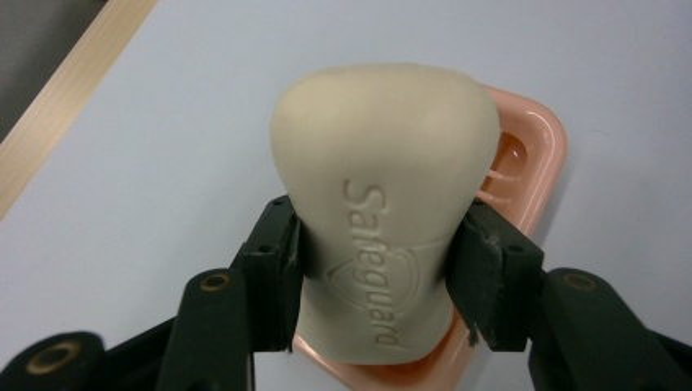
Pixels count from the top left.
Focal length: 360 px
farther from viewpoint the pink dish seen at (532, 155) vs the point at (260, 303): pink dish seen at (532, 155)
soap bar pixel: (384, 202)
